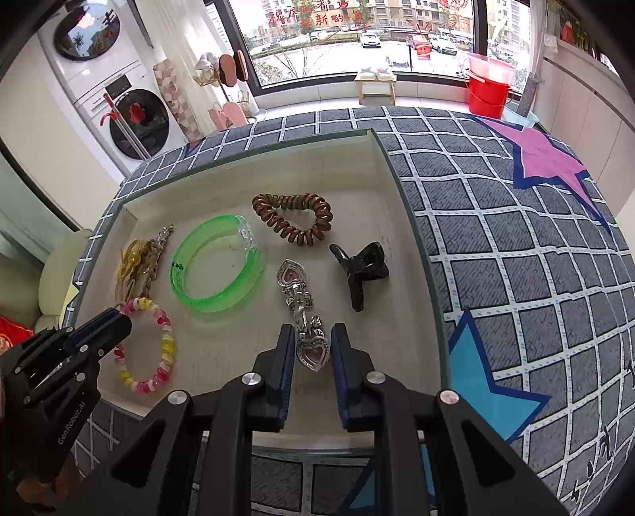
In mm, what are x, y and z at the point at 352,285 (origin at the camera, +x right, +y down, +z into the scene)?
(23, 8, 132)

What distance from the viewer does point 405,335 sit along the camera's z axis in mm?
122

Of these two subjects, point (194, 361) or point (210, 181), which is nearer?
point (194, 361)

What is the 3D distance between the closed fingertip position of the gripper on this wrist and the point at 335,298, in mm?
27

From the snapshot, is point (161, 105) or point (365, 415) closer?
point (365, 415)

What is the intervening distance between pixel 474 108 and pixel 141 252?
1891 mm

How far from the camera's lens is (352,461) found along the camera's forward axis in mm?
95

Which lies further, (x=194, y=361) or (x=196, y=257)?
(x=196, y=257)

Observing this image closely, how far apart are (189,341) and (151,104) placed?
5.671 feet

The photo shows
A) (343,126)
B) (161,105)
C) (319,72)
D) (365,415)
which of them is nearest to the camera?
(365,415)

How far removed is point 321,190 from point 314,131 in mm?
111

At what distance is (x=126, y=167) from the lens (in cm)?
100.7

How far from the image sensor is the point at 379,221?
0.530ft

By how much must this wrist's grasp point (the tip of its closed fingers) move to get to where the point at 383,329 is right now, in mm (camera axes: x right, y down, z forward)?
(38, -5, -3)

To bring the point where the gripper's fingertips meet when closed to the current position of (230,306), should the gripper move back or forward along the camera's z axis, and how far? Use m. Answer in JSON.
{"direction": "forward", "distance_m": 0.019}

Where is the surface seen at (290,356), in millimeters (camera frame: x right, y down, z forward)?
(-8, 34, 94)

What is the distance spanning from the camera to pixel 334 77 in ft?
4.38

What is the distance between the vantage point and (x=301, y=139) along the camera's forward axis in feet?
0.60

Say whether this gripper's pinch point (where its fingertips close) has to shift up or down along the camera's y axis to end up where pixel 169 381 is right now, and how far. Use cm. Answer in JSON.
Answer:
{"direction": "down", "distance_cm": 3.8}

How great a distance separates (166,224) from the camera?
21.5cm

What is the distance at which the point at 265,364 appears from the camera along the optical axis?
3.38 inches

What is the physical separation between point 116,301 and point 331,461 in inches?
8.64

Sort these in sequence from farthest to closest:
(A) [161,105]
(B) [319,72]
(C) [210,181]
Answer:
1. (B) [319,72]
2. (A) [161,105]
3. (C) [210,181]

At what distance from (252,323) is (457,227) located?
0.15 metres

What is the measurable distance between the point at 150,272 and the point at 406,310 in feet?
0.64

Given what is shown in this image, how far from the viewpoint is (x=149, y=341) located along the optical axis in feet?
0.50

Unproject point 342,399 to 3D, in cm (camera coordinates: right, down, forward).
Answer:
(1.0, 4.2, 7.1)
